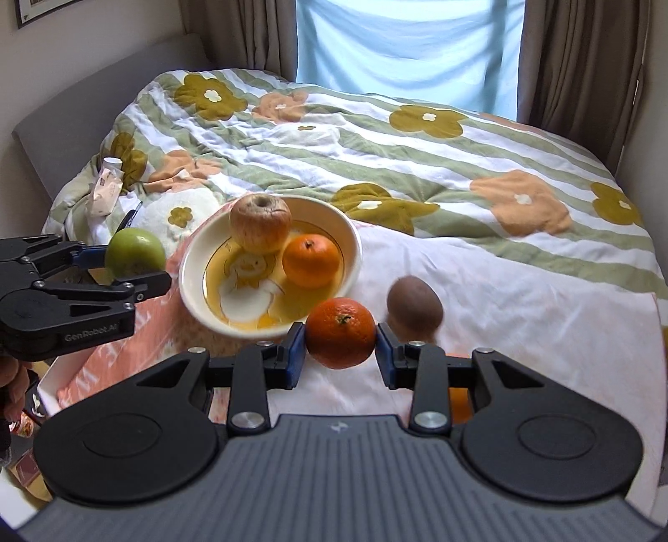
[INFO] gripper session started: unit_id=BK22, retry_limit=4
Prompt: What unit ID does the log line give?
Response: BK22

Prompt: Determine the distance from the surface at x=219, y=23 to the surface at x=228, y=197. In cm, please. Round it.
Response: Approximately 116 cm.

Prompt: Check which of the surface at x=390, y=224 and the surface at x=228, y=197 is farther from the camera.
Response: It would be the surface at x=228, y=197.

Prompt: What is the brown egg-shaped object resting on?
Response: The white cloth

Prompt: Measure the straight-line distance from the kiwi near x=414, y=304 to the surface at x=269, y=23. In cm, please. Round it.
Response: The distance is about 155 cm.

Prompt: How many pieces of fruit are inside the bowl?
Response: Two

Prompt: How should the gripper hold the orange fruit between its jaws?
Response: Gently, without squeezing it

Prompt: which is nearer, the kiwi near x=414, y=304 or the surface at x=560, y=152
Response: Should be the kiwi near x=414, y=304.

